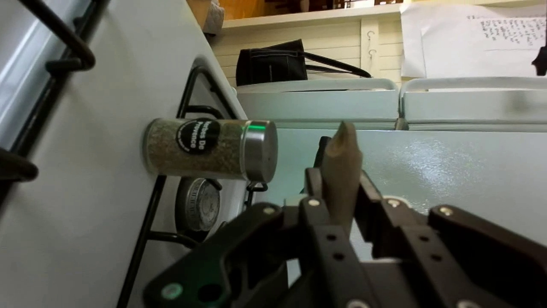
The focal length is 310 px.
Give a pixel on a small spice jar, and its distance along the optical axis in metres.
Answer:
[206,148], 0.208 metres

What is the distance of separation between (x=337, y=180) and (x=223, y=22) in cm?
187.1

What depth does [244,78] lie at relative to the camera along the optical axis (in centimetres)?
153.8

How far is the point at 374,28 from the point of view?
1571 mm

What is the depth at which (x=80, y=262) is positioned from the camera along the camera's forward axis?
6.89 inches

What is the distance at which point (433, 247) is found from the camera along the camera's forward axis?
0.304ft

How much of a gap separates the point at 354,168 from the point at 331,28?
1.677m

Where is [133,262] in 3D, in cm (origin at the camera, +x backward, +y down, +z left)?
(-21.9, 7.5, 9.9)

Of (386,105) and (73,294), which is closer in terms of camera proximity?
(73,294)

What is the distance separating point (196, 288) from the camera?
8.3cm

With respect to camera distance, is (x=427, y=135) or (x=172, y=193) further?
(x=427, y=135)

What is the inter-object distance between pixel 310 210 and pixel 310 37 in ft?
5.503

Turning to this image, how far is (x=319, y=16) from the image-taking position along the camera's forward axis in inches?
65.82

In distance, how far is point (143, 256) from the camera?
9.11 inches

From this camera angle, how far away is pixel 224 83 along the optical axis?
36.2cm

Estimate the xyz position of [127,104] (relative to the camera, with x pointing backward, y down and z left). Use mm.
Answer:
(-207, -33, 98)

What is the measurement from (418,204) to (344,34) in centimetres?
131.7

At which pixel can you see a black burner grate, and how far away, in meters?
(149, 214), 0.235 meters

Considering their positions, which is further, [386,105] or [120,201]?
[386,105]
